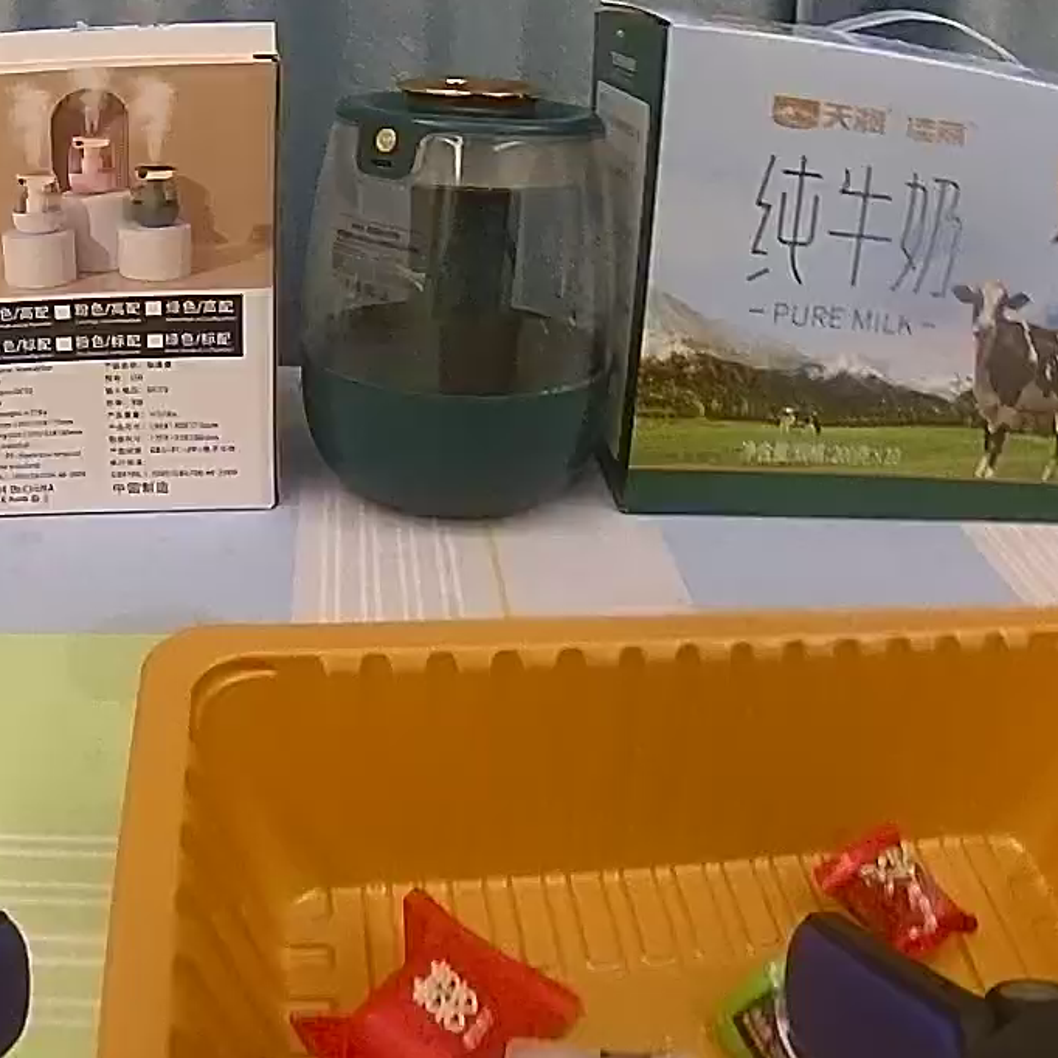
Suppose a depth sensor read the dark green jar as exactly as far away as the red candy near <435, 1027>, and the reading for the red candy near <435, 1027> was accurate. Was the reading for the dark green jar too low or too high? -> too low
Using screen coordinates where y increases downward, is the dy needed to move a cursor from the red candy near <435, 1027> to the dark green jar positive or negative? -> negative
With equal real widths, which would appear wider in the image: the red candy near <435, 1027> or the dark green jar? -> the red candy
